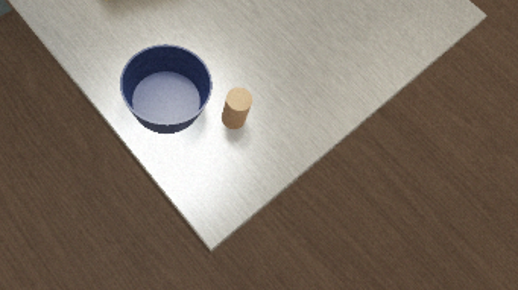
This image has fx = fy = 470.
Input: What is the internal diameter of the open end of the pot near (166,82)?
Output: 4.3 inches
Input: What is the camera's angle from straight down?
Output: 25°
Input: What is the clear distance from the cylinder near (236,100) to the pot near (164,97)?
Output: 0.7 inches
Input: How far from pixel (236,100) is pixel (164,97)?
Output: 4.1 inches
